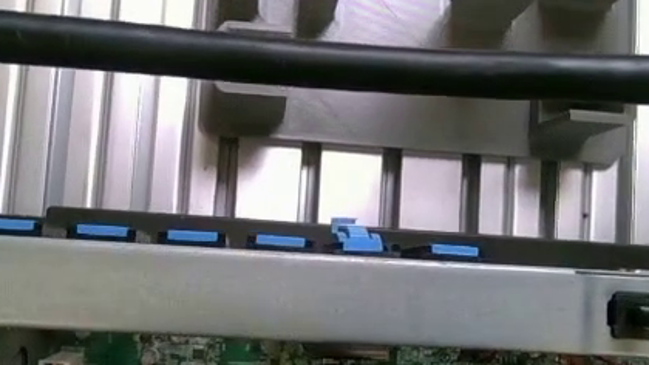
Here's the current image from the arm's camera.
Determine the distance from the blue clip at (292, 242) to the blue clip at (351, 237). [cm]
2.0cm
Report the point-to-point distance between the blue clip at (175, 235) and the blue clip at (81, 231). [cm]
2.1cm
